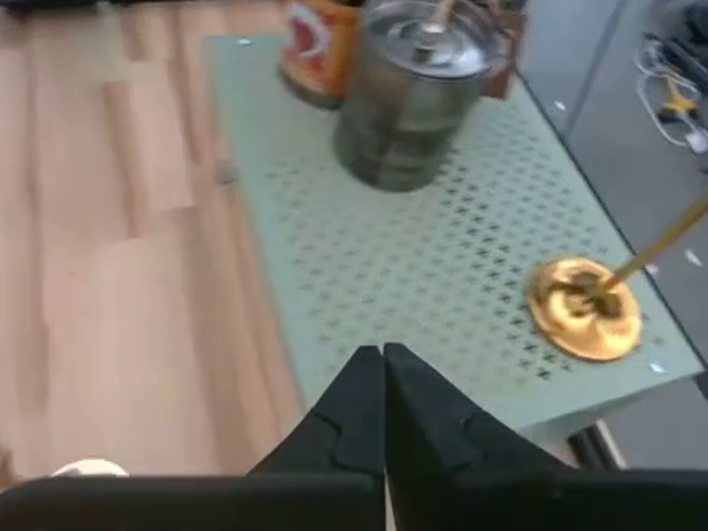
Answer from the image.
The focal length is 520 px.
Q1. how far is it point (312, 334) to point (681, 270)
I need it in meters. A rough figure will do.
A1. 1.68 m

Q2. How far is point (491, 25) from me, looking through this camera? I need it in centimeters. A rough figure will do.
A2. 29 cm

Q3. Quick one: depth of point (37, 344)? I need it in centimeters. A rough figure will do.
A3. 39 cm

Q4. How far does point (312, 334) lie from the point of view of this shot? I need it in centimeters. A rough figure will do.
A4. 28 cm

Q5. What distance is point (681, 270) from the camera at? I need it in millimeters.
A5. 1618 mm

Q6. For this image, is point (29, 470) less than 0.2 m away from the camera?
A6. no

